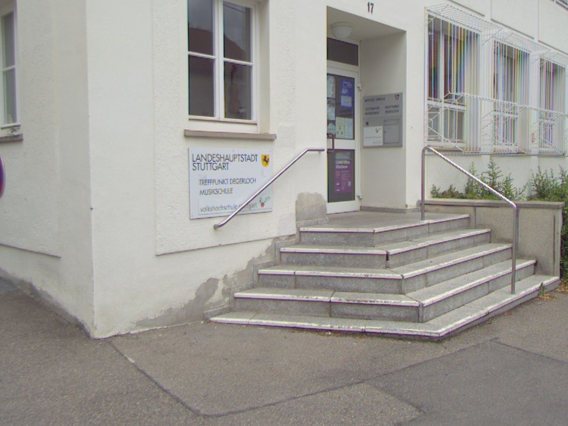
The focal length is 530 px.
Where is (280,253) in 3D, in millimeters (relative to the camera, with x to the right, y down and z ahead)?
(-38, 432, 5938)

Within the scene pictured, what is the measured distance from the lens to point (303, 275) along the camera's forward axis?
5.57m

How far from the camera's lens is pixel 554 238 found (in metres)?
7.17

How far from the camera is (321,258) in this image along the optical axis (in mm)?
5822

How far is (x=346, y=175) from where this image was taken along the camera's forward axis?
8.34 m

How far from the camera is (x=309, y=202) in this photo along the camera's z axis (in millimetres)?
6307

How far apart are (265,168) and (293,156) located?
0.53 meters

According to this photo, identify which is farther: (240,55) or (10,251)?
(240,55)

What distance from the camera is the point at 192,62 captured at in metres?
6.74

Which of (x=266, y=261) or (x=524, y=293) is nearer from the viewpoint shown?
(x=266, y=261)

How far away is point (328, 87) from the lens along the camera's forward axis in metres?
7.96

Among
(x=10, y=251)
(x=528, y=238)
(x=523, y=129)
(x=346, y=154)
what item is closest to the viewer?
(x=10, y=251)

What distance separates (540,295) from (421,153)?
2.73m

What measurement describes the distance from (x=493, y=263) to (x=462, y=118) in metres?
3.60

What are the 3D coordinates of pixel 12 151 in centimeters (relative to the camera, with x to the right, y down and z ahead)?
(-268, -59, 526)

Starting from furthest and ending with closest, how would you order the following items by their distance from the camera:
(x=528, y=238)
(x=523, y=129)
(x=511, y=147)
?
(x=523, y=129), (x=511, y=147), (x=528, y=238)

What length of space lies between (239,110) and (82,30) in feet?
8.48

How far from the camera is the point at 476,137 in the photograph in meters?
8.10

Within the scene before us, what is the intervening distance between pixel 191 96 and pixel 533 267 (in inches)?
198

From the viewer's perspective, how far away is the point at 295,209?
6.20 meters

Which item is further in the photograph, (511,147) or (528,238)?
(511,147)

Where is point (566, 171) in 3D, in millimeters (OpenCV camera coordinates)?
(7090, -1001, 13276)

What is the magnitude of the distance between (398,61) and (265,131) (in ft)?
9.75
